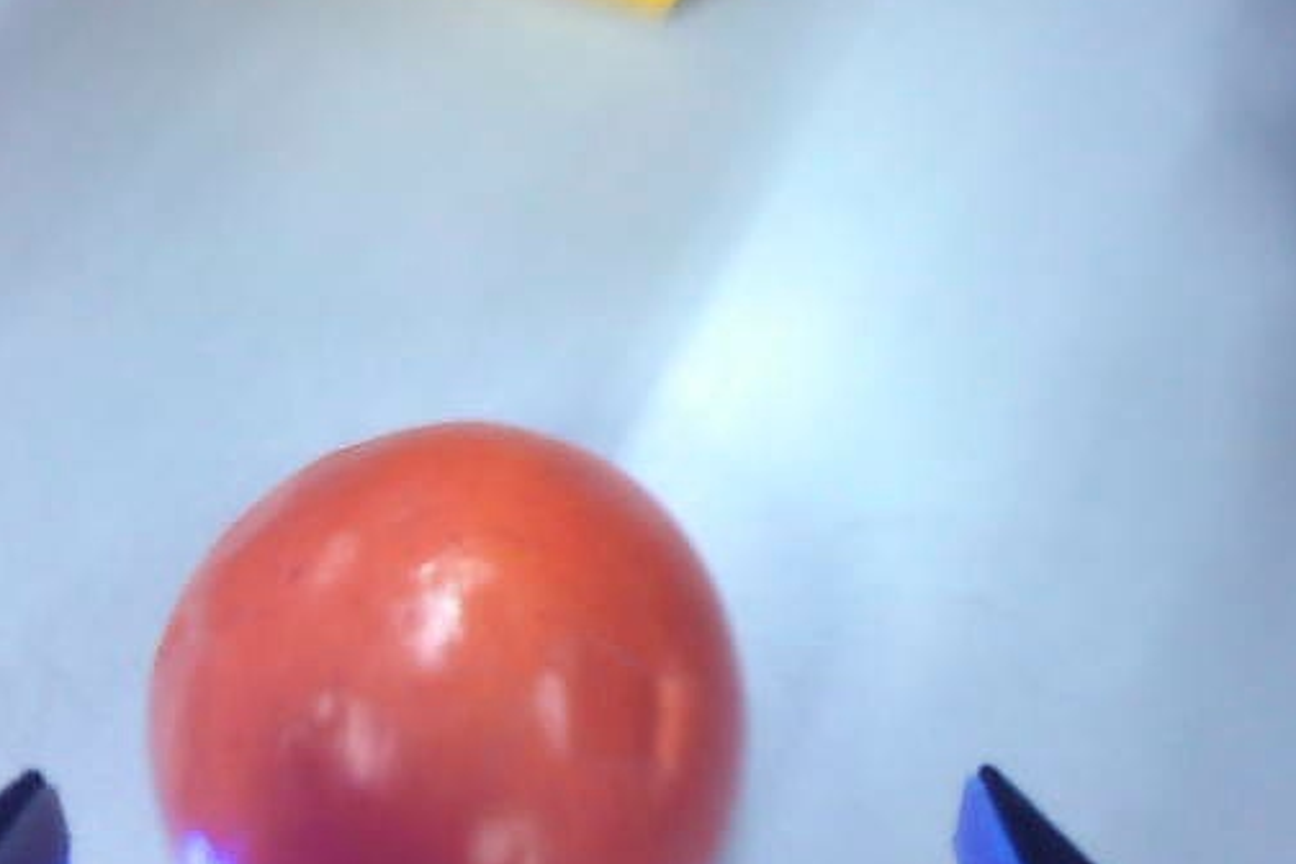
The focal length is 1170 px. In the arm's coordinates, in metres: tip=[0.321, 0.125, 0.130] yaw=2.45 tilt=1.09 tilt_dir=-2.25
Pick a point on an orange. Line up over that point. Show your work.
Orange: at (448, 698)
Spot straight below the gripper: (552, 860)
Error right in the image ≈ -0.013 m
Error up in the image ≈ 0.017 m
Image right, in the arm's axes = (cos(yaw), sin(yaw)) = (cos(2.45), sin(2.45)) = (-0.770, 0.638)
Image up, in the arm's axes = (-sin(yaw), cos(yaw)) = (-0.638, -0.770)
Move = error right * image right + error up * image up = -0.013 * (-0.770, 0.638) + 0.017 * (-0.638, -0.770) = (-0.001, -0.021) m
Goal = tip + move = (0.321, 0.125) + (-0.001, -0.021) = (0.320, 0.104) m
Distance to move = sqrt((-0.001)^2 + (-0.021)^2) = 0.021 m
Lined up already (within 0.02 m)? 0.021 >= 0.02, so no
